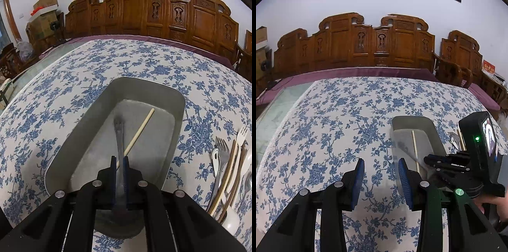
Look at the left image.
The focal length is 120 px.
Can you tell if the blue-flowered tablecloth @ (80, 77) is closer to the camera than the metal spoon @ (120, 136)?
Nope.
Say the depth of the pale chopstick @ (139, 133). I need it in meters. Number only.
0.191
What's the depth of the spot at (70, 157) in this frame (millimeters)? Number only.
147
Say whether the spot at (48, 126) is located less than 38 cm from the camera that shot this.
Yep.
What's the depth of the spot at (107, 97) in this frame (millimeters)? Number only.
194
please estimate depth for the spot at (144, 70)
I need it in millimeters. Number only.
304
